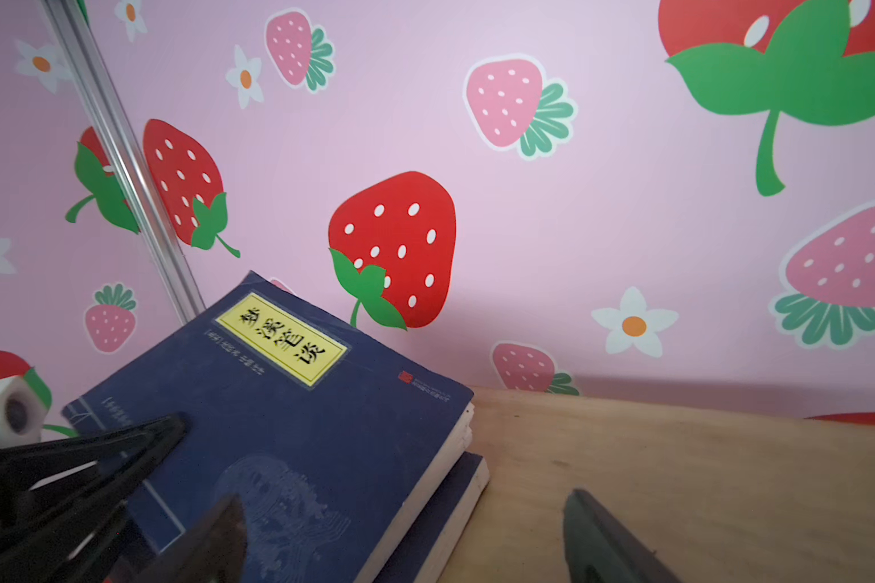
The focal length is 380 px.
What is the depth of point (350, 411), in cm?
19.1
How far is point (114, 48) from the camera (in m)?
0.55
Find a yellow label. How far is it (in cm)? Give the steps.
Position in the image: (294, 344)
Edge pixels: (267, 357), (293, 316)
Apparent span = sqrt((293 - 267)^2 + (357 - 316)^2) = 49 px
Real span ≈ 2.8 cm
Depth = focal length * real span / apparent span = 380 * 2.8 / 49 = 21.7 cm
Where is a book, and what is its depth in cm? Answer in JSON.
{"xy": [328, 429], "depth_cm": 18.5}
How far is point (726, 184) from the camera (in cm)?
27.5
